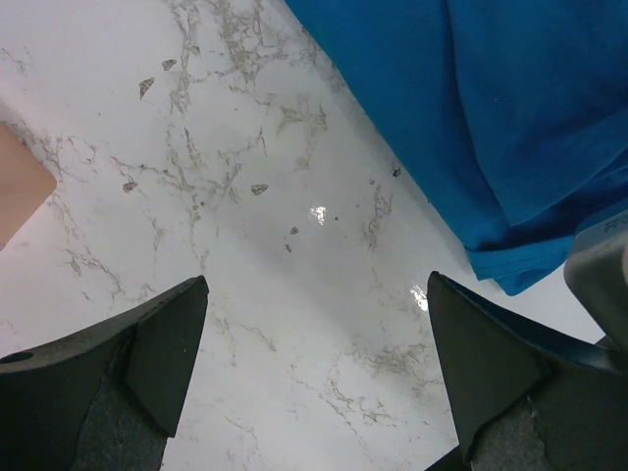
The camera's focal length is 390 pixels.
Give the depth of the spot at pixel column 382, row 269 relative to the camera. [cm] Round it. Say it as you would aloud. twenty-four centimetres
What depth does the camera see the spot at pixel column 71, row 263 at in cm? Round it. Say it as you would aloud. twenty-six centimetres
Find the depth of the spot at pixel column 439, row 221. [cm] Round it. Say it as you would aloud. twenty-three centimetres
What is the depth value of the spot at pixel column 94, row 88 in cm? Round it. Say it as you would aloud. twenty-three centimetres
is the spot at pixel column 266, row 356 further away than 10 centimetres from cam yep
